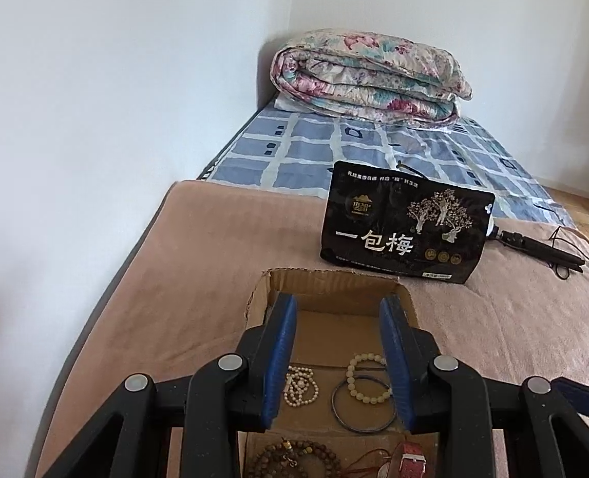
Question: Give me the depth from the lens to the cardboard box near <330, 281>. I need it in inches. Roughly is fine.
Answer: 14 in

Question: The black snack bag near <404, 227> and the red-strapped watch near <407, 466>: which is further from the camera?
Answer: the black snack bag

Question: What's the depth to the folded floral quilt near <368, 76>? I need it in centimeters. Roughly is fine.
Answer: 98 cm

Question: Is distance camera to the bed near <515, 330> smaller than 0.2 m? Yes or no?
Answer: no

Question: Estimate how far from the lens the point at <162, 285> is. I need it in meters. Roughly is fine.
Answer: 0.40 m

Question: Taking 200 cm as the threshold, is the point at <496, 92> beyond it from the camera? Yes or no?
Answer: no

